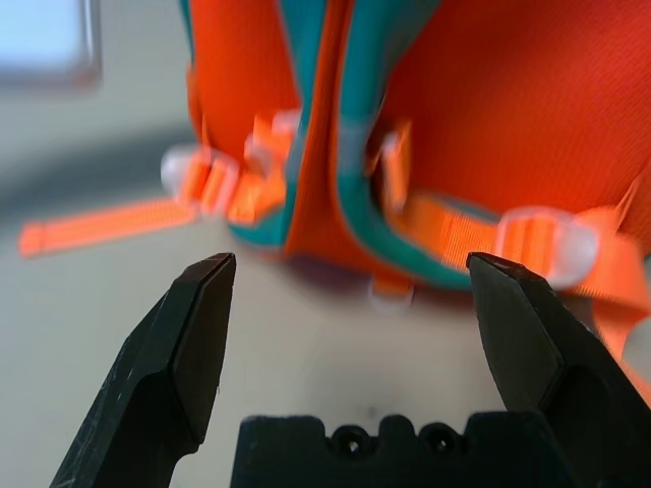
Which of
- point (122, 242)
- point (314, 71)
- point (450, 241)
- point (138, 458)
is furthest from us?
point (122, 242)

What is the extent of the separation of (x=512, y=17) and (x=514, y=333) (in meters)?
0.118

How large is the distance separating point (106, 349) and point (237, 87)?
16.0 cm

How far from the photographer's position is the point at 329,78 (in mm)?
131

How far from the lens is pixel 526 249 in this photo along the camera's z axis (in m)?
0.172

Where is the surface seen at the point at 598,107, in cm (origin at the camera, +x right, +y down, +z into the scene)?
(11.1, -5.3, 15.5)

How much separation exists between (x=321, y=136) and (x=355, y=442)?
10.7 centimetres

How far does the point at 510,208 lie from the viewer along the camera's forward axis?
18.3 cm

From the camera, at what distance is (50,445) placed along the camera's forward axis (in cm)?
18.8

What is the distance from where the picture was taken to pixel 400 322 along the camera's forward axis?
0.712 feet

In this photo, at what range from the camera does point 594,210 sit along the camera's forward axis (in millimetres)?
173

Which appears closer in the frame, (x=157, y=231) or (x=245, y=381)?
(x=245, y=381)

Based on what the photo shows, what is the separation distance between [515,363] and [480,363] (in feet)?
0.380

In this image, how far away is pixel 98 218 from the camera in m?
0.297

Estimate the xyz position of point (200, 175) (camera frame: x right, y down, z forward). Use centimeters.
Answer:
(-6.4, -3.7, 22.0)

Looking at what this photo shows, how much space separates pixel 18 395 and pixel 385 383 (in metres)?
0.191

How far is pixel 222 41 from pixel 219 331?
0.463 feet

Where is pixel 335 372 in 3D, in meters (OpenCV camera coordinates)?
(0.009, 0.066, 0.202)

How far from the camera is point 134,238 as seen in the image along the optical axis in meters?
0.279

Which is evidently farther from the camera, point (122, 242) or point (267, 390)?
point (122, 242)

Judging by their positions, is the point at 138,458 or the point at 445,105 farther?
the point at 445,105

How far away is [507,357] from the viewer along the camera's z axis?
0.320ft

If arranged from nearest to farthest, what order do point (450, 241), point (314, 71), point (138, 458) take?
point (138, 458)
point (314, 71)
point (450, 241)
